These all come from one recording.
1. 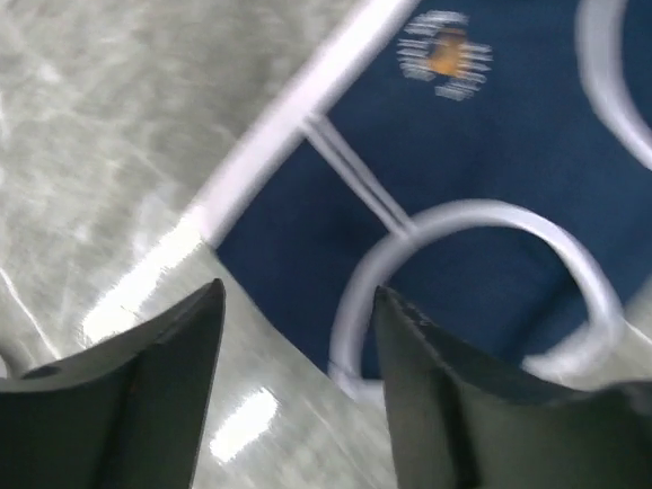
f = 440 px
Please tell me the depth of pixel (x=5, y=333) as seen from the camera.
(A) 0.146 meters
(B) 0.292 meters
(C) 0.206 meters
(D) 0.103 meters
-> C
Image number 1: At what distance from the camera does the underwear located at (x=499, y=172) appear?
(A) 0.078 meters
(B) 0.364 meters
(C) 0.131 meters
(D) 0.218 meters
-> D
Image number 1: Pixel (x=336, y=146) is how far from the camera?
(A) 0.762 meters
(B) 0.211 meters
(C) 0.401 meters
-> B
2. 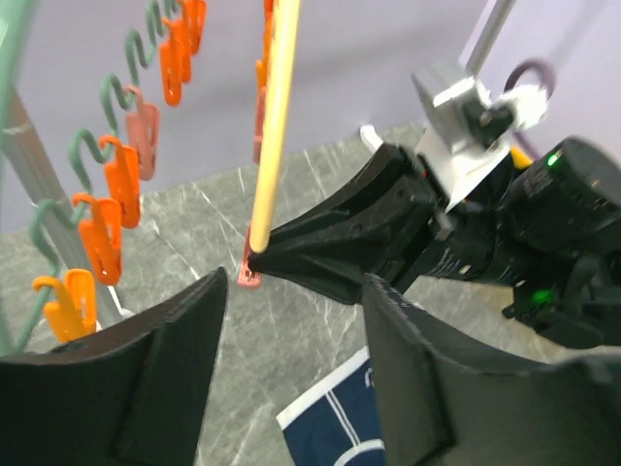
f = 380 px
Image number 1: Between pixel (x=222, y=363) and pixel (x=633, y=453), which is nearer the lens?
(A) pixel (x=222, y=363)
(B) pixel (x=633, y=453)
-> B
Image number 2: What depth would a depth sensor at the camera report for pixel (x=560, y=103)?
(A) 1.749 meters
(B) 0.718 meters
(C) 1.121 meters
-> B
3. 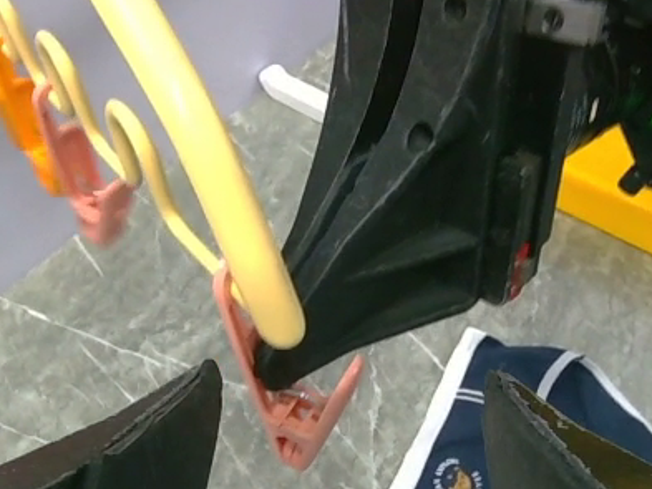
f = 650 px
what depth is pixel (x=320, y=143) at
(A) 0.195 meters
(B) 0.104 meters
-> A
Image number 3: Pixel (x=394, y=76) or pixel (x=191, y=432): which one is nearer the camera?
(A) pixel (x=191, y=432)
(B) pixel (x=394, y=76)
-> A
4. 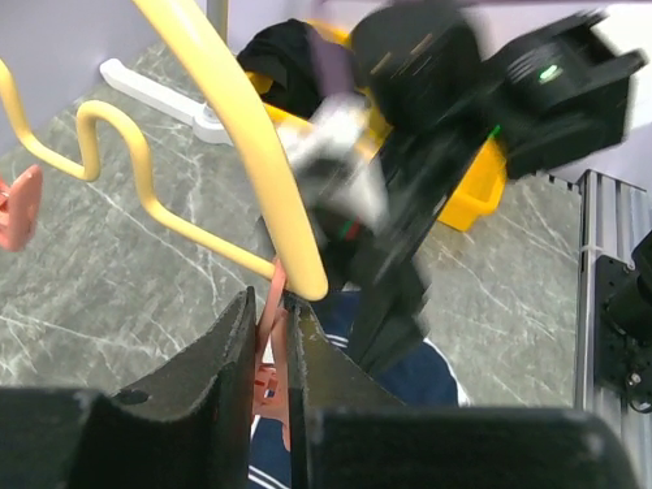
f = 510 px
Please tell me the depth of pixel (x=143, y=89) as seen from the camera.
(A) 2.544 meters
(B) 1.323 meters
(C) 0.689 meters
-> C
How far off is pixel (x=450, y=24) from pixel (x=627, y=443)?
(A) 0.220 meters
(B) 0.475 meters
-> B
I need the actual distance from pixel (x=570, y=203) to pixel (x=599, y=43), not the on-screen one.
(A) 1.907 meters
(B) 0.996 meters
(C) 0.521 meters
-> C
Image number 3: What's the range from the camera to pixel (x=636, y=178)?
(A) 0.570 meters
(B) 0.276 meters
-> B
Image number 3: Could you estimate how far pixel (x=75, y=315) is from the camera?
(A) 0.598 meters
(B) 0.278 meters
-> A
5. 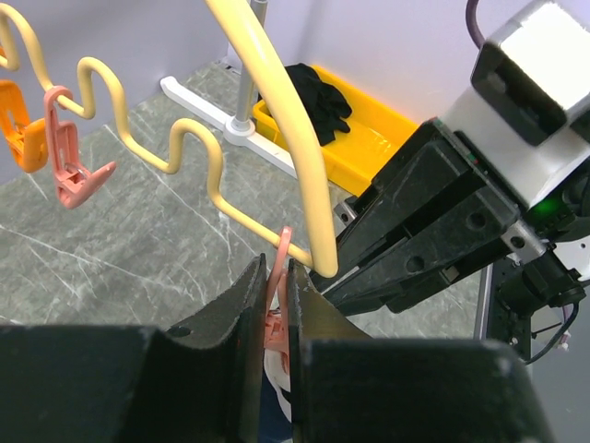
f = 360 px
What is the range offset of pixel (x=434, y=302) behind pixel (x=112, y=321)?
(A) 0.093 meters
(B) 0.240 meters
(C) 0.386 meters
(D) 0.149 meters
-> D
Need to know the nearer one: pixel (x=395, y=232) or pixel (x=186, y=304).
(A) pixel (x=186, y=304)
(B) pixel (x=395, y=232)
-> B
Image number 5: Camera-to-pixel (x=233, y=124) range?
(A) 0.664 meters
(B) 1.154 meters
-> A
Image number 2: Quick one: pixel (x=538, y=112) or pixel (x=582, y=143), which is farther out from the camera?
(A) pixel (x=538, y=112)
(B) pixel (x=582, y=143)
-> B
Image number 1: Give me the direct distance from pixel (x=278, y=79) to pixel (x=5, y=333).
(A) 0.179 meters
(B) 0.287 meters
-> A
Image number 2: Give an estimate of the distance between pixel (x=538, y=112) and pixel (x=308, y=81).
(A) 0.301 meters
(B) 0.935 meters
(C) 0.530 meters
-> C
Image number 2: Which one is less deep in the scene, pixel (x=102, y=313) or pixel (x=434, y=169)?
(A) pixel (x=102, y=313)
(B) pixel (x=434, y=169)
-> B
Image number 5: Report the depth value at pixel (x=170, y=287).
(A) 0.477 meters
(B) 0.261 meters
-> A
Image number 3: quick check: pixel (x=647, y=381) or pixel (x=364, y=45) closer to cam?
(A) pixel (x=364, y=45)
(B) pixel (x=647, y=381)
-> A
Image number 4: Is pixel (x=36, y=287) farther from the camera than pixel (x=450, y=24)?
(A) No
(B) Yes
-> B
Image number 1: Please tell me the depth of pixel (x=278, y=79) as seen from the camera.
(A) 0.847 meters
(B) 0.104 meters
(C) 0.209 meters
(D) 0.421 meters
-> C
